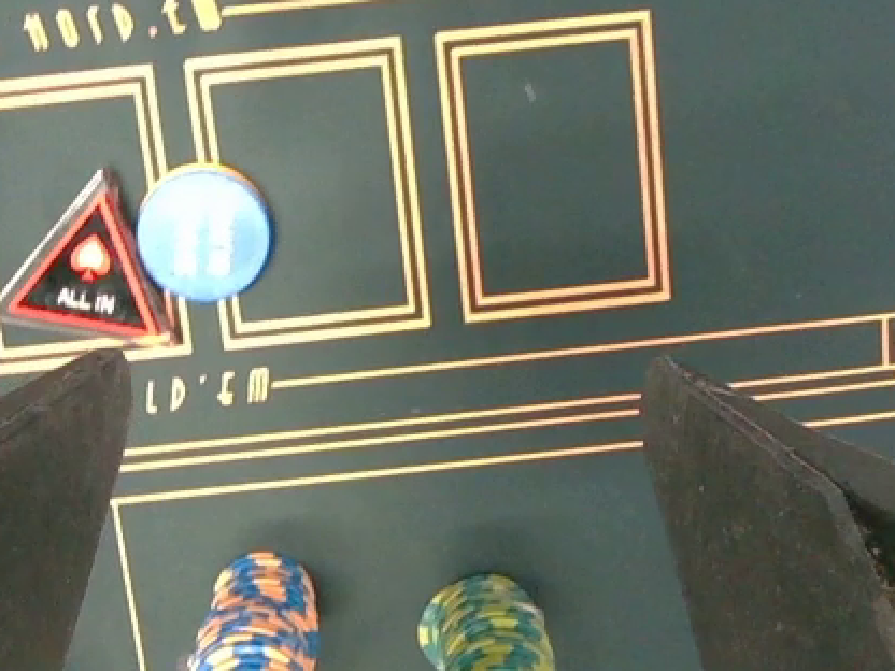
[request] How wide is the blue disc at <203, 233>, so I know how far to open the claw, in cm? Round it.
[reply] Measured across, the blue disc at <203, 233> comes to 5 cm.
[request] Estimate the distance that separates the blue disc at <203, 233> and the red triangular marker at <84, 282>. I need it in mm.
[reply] Measured point to point, the blue disc at <203, 233> and the red triangular marker at <84, 282> are 48 mm apart.
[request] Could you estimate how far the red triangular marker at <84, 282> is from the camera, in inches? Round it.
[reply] The camera sees the red triangular marker at <84, 282> at a depth of 12 in.
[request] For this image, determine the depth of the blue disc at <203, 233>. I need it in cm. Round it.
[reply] The blue disc at <203, 233> appears at a camera distance of 31 cm.
